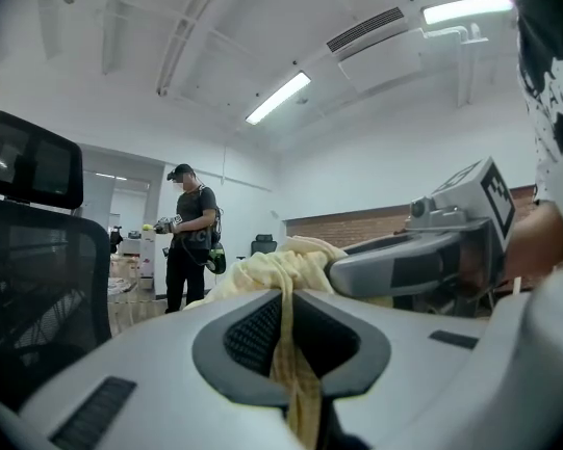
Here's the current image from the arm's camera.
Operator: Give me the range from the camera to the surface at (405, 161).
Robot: about 194 centimeters
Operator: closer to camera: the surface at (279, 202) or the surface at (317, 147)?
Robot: the surface at (317, 147)
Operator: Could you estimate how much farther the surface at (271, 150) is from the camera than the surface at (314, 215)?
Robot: about 59 centimeters
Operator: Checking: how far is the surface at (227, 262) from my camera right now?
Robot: about 292 centimeters
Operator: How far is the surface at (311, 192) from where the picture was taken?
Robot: about 321 centimeters
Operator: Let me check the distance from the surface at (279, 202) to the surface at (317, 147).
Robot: about 159 centimeters
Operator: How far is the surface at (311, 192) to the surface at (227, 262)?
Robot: about 220 centimeters
